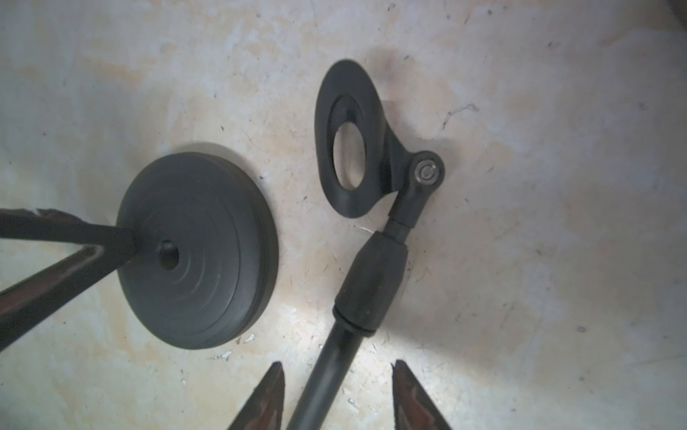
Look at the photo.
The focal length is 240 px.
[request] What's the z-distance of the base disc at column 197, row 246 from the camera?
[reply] 5.5 inches
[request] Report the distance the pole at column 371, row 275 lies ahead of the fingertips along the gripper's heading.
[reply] 1.1 inches
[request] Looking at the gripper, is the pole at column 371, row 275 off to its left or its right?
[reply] Right
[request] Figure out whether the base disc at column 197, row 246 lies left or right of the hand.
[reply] Left
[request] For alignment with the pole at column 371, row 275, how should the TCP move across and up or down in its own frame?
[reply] Right by 0.5 inches and up by 0.8 inches
